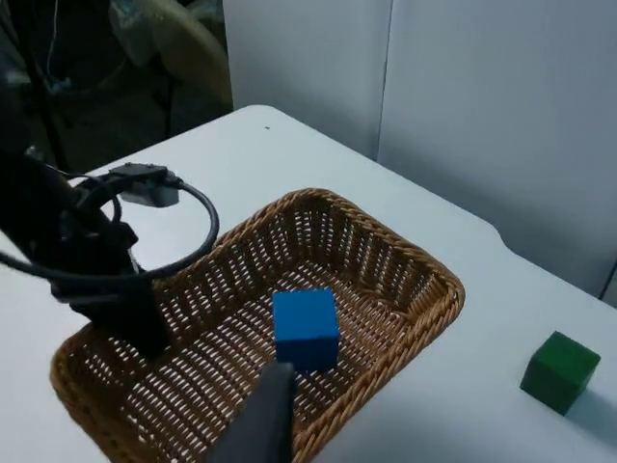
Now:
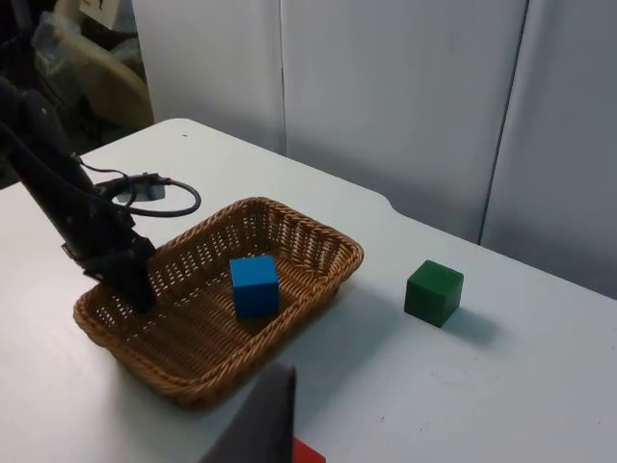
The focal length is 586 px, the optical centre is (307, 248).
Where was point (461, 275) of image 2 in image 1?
[598, 357]
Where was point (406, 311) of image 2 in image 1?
[522, 388]
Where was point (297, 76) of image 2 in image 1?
[402, 73]
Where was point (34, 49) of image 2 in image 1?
[110, 1]
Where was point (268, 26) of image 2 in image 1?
[375, 13]
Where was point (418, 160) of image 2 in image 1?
[541, 188]
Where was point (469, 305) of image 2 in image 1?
[599, 387]
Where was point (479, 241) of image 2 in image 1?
[602, 294]
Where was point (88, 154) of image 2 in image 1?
[162, 144]
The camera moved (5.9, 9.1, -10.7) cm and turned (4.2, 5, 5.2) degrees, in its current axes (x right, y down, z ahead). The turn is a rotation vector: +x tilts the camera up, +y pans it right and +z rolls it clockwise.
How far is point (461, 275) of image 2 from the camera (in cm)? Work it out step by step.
In image 1: (598, 357)
Lens distortion: small
Corrected for the turn = (598, 357) rotated by (-4.2, -5, -5.2) degrees = (551, 373)
Parallax in y = 373 - 275 = 98 px
Pixels from centre = 373 - 248 = 125 px
Depth = (focal length × move down - pixels from centre × move ahead) / parallax = (586 × 9.1 - 125 × (-10.7)) / 98 = (5332.6 - (-1337.5)) / 98 = 6670.1 / 98 = 68.1 cm
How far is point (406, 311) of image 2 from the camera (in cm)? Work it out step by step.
In image 1: (522, 388)
Lens distortion: small
Corrected for the turn = (522, 388) rotated by (-4.2, -5, -5.2) degrees = (483, 412)
Parallax in y = 412 - 311 = 101 px
Pixels from centre = 412 - 248 = 164 px
Depth = (focal length × move down - pixels from centre × move ahead) / parallax = (586 × 9.1 - 164 × (-10.7)) / 101 = (5332.6 - (-1754.8)) / 101 = 7087.4 / 101 = 70.2 cm
